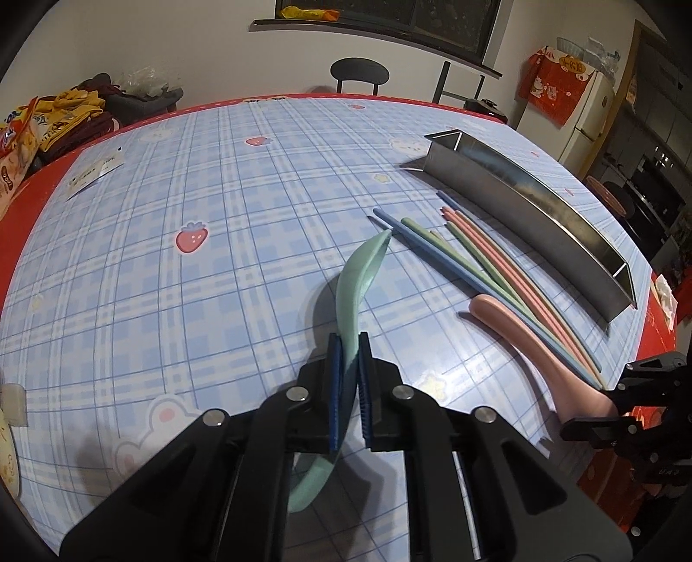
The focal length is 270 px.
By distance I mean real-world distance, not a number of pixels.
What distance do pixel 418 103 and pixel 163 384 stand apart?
651 millimetres

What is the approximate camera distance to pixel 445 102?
4.307 ft

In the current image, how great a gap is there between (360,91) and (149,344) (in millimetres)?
1369

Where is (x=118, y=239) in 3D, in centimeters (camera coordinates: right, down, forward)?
(-17.8, -2.9, 15.0)

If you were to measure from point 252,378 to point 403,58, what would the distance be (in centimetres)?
152.1

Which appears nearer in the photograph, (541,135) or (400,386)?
(400,386)

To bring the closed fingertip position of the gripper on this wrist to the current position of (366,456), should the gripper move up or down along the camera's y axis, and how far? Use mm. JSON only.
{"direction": "down", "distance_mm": 45}

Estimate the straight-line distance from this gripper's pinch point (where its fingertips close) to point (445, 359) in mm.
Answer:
56

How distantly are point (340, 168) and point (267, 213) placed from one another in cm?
9.4

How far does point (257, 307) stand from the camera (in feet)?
0.454

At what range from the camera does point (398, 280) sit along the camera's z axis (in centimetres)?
16.4

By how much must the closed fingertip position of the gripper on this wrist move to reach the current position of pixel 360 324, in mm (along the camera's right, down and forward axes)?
(8, -9, 11)

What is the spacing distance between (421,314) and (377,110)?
39.8cm

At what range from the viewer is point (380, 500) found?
0.282 feet

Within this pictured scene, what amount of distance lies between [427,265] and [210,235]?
15.0 centimetres

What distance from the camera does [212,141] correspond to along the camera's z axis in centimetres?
25.5

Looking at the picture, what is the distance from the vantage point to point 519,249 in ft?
0.691

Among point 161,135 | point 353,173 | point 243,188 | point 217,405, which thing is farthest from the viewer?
point 161,135

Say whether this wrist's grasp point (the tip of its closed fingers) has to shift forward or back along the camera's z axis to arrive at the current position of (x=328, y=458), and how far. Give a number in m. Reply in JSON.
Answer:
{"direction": "back", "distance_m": 0.038}

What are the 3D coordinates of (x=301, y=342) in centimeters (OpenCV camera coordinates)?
(-2.2, 3.3, 13.1)

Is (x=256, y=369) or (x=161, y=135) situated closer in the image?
(x=256, y=369)

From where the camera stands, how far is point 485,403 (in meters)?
0.120

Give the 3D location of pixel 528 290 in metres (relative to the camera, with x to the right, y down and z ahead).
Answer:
(0.143, 0.010, 0.173)

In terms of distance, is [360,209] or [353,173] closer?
[360,209]

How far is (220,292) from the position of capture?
140mm

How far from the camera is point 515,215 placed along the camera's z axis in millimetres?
214

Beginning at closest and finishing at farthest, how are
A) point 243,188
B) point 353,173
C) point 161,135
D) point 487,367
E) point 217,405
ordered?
point 217,405
point 487,367
point 243,188
point 353,173
point 161,135
